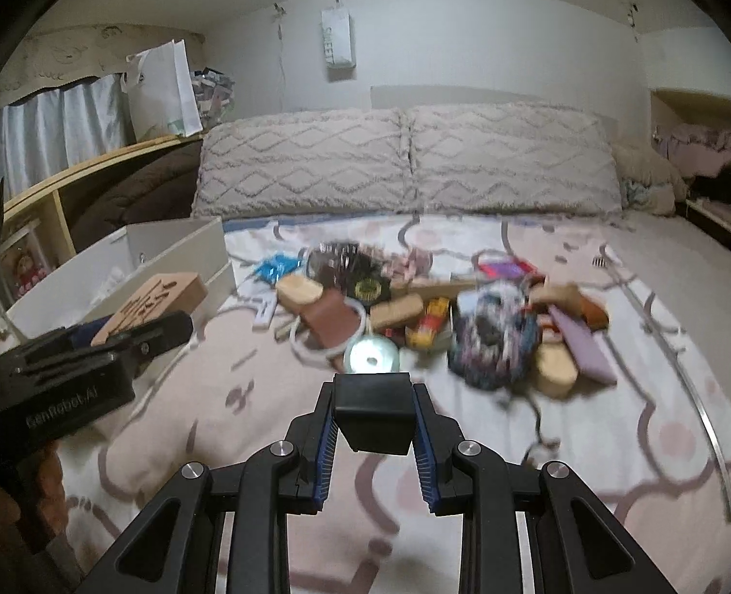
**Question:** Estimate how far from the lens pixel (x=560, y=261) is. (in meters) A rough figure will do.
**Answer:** 0.42 m, roughly.

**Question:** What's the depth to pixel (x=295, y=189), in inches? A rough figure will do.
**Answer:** I'd estimate 30 in.

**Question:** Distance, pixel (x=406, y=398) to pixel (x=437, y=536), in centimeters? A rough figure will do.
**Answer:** 11 cm or so.

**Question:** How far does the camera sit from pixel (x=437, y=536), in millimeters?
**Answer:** Roughly 130 mm.

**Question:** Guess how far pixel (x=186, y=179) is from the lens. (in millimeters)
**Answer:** Depth: 761 mm.

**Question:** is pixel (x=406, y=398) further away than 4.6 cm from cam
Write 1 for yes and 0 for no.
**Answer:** 1

